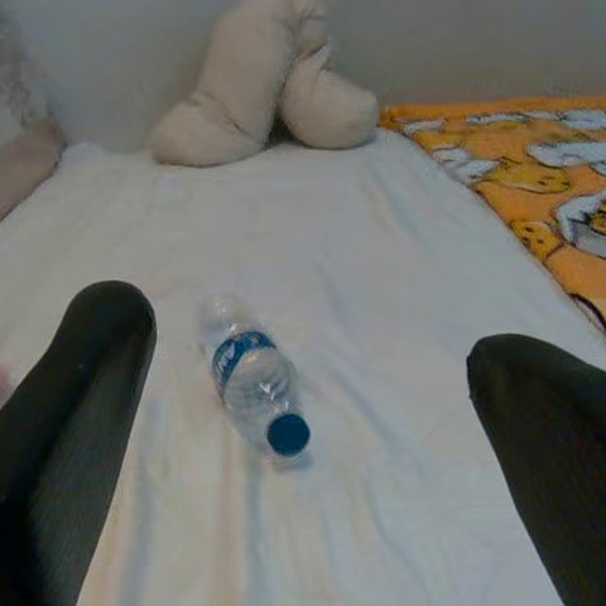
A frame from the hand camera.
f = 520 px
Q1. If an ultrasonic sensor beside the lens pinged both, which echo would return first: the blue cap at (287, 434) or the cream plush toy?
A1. the blue cap

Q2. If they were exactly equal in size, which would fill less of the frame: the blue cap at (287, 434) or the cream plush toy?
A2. the cream plush toy

